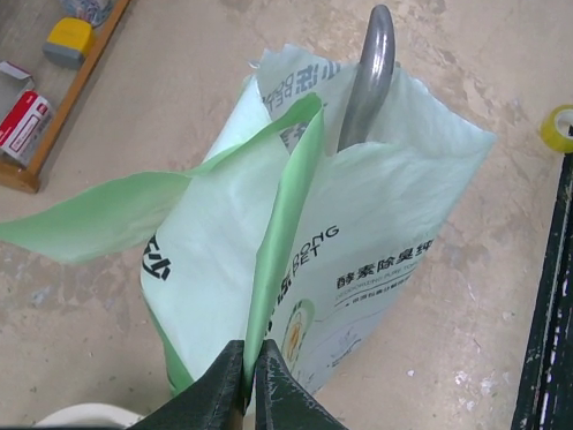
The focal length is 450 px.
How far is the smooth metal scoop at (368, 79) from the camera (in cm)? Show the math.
Physical size ≈ 1.9 cm
Endpoints: (356, 76), (389, 85)
Apparent size = sqrt((389 - 356)^2 + (85 - 76)^2) = 34 px
Depth = focal length * physical size / apparent size = 450 * 1.9 / 34 = 25.1 cm
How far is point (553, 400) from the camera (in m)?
0.402
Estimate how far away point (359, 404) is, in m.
0.408
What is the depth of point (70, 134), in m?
0.489
